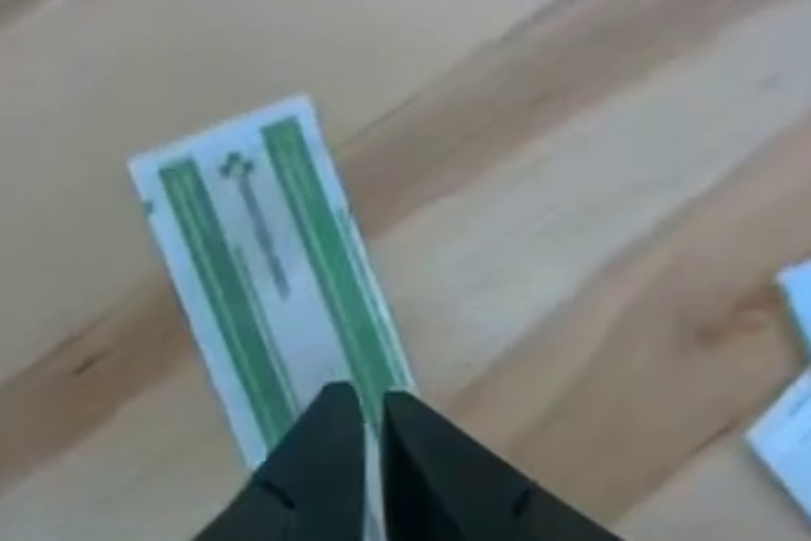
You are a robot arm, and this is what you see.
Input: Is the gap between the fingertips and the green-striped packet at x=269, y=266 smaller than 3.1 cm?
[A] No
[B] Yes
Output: A
